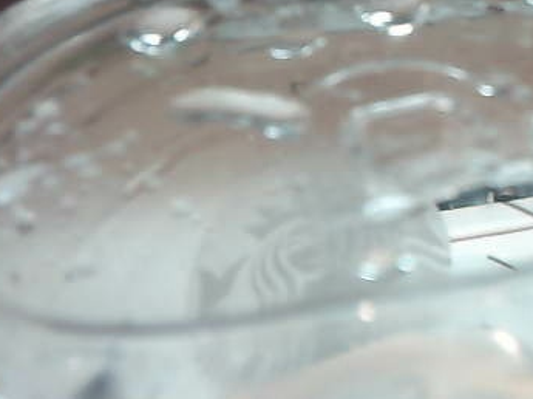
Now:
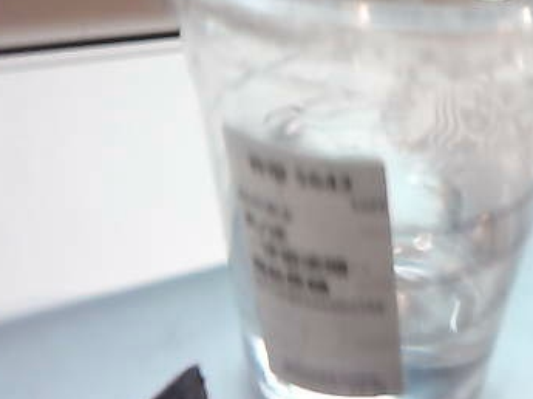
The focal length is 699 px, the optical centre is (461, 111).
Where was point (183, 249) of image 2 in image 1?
out of view
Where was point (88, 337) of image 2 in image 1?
out of view
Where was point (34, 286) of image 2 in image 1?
out of view
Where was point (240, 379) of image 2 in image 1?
out of view
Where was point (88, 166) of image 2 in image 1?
out of view
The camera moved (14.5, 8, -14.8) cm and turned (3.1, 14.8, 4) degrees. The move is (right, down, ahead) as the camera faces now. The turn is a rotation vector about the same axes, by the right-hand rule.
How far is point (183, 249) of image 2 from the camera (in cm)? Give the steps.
In image 1: out of view, so can't triangulate
Depth by eye: about 25.7 cm
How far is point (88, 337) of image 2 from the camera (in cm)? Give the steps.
In image 1: out of view, so can't triangulate
Depth by eye: about 19.5 cm
